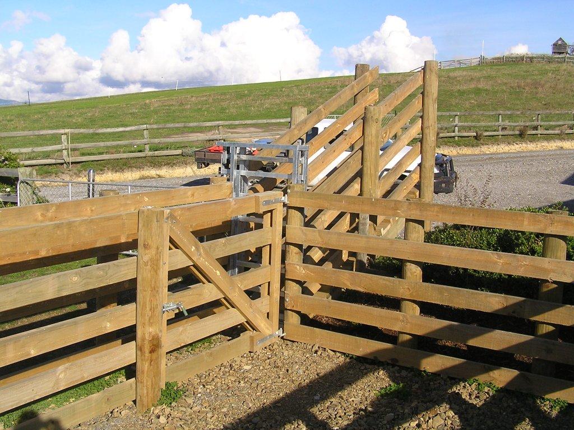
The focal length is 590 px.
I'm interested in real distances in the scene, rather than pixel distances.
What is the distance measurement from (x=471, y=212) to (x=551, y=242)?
25.8 inches

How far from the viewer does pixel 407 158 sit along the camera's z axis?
8016mm

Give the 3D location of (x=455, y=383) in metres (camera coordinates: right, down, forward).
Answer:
(1.43, 1.43, 5.04)

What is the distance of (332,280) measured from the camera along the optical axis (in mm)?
5742

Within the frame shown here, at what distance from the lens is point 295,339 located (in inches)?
239

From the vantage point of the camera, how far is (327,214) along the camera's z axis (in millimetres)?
6871

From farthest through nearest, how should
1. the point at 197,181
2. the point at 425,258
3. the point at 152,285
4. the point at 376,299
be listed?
the point at 197,181 → the point at 376,299 → the point at 425,258 → the point at 152,285

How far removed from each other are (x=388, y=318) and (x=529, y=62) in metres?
67.2

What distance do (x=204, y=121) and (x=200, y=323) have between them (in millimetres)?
33711

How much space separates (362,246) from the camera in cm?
548

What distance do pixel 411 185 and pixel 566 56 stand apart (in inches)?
2626

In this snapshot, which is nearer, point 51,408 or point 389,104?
point 51,408

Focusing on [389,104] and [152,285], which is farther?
[389,104]

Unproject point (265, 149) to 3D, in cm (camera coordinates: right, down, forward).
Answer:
(-26, -77, 702)

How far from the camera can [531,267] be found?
466 cm

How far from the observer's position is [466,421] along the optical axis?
174 inches

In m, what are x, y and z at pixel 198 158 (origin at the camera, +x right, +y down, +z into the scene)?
(-3.19, -2.04, 21.45)

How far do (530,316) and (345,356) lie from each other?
179 centimetres

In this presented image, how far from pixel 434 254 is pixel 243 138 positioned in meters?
21.1

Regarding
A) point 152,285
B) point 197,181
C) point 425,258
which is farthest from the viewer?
point 197,181

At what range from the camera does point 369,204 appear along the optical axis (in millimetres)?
5512

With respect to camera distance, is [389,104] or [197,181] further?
[197,181]

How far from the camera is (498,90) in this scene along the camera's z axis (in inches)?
1843
